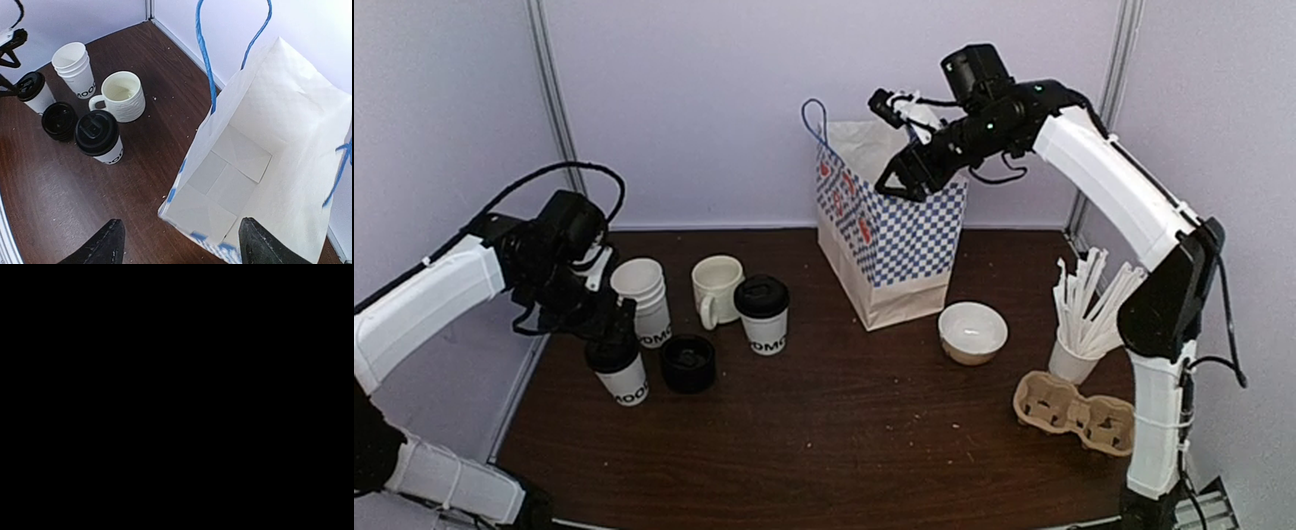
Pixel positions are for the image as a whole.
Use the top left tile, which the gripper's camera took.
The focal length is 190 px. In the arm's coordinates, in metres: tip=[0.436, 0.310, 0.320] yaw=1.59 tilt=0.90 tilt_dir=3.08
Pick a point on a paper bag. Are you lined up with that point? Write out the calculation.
Paper bag: pixel (286, 99)
Spot straight below the gripper: (167, 224)
Error right in the image ≈ 0.204 m
Error up in the image ≈ 0.190 m
Image right, in the arm's axes = (cos(yaw), sin(yaw)) = (cos(1.59), sin(1.59)) = (-0.019, 1.000)
Image up, in the arm's axes = (-sin(yaw), cos(yaw)) = (-1.000, -0.019)
Move = error right × image right + error up × image up = 0.204 × (-0.019, 1.000) + 0.190 × (-1.000, -0.019) = (-0.194, 0.200) m
Goal = tip + move = (0.436, 0.310) + (-0.194, 0.200) = (0.242, 0.510) m
Length of the move = √((-0.194)² + 0.200²) = 0.279 m
Lined up (within 0.02 m)? 0.279 ≥ 0.02, so no
